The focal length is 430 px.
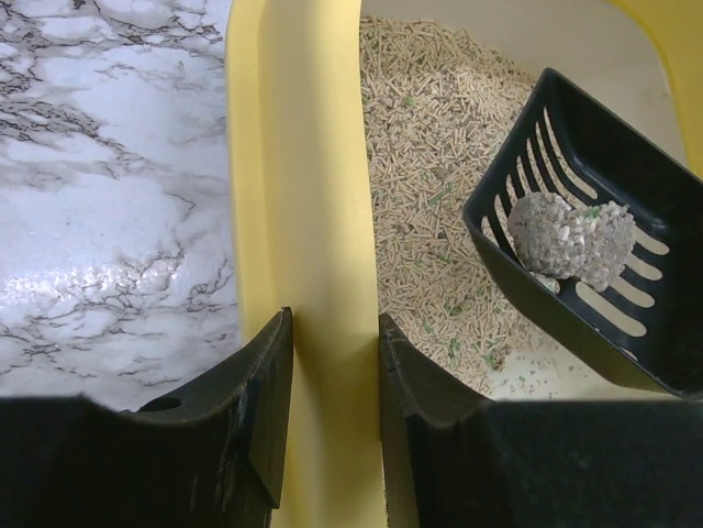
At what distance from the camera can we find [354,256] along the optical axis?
0.117m

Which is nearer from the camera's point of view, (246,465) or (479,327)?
(246,465)

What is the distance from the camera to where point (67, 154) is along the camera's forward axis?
221 mm

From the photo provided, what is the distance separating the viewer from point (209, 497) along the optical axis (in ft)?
0.218

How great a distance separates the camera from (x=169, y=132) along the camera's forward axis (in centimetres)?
23.9

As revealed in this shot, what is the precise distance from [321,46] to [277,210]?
0.055 m

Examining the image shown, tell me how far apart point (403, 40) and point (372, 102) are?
0.041 m

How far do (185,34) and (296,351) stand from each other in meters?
0.210

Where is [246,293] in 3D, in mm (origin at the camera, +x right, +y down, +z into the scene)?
(-40, 9, 160)

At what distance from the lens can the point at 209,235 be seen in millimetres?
241

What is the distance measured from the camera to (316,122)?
0.393 ft

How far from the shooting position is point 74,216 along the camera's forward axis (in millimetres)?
219

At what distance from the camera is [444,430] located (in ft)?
0.144

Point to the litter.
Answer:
(428, 165)

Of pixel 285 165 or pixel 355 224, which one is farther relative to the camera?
pixel 285 165

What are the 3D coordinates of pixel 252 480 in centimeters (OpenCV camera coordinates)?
(-2.2, 4.5, 9.1)

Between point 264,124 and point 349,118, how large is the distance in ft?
0.173

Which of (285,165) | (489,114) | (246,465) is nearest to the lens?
(246,465)
